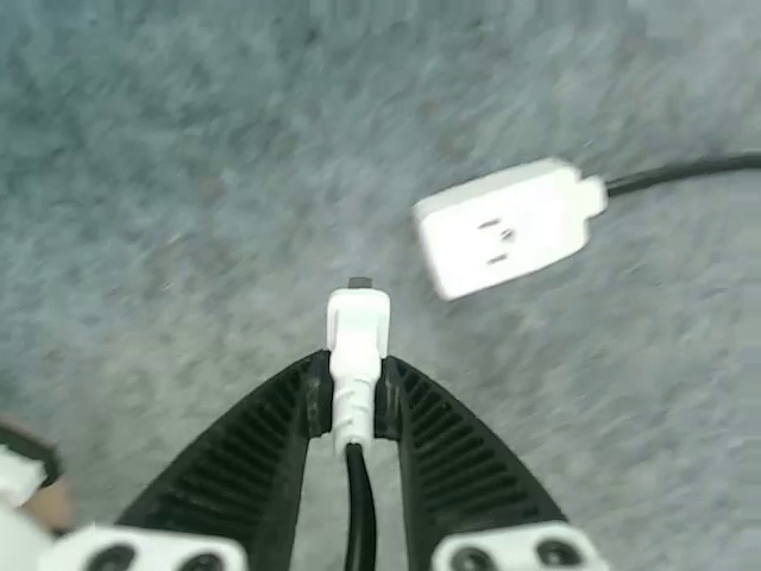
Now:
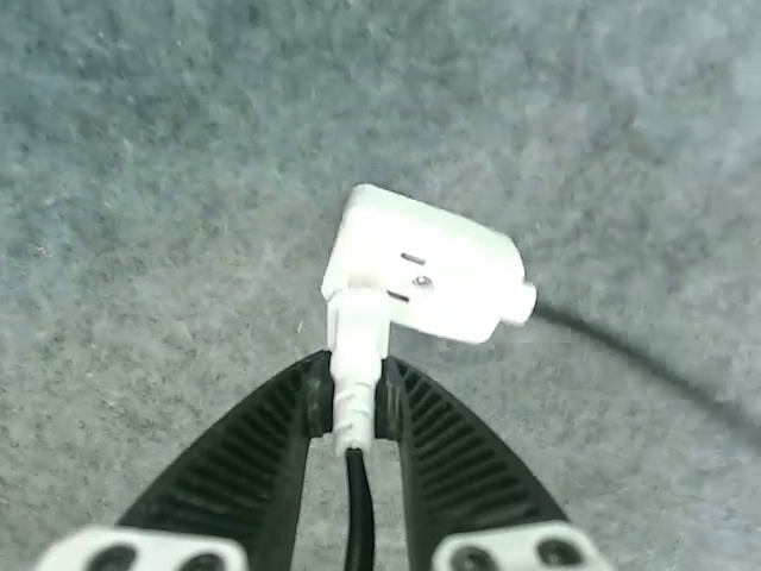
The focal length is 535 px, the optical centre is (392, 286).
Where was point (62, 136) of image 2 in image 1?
[176, 181]
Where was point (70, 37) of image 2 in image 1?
[170, 97]
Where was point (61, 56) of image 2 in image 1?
[165, 116]
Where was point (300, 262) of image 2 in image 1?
[388, 236]
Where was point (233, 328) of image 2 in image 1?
hidden
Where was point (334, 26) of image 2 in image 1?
[375, 26]
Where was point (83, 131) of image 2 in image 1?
[191, 174]
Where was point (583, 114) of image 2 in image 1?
[599, 36]
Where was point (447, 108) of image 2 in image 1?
[483, 66]
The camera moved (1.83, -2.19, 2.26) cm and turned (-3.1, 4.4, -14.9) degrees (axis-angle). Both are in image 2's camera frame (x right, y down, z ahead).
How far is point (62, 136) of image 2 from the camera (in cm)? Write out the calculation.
Same point in image 1: (176, 181)
Lens distortion: small
Corrected for the turn = (176, 181) rotated by (3.1, -4.4, 14.9) degrees = (164, 87)
Parallax in x = 164 - 62 = 102 px
Pixels from centre = 164 - 392 = -228 px
Depth = (focal length * move right - pixels from centre * move ahead) / parallax = (535 * 1.83 - (-228) * 2.26) / 102 = (979.05 - (-515.28)) / 102 = 1494.33 / 102 = 14.7 cm
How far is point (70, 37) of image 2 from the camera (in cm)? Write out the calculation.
Same point in image 1: (170, 97)
Lens distortion: small
Corrected for the turn = (170, 97) rotated by (3.1, -4.4, 14.9) degrees = (179, -2)
Parallax in x = 179 - 70 = 109 px
Pixels from centre = 179 - 392 = -213 px
Depth = (focal length * move right - pixels from centre * move ahead) / parallax = (535 * 1.83 - (-213) * 2.26) / 109 = (979.05 - (-481.38)) / 109 = 1460.43 / 109 = 13.4 cm
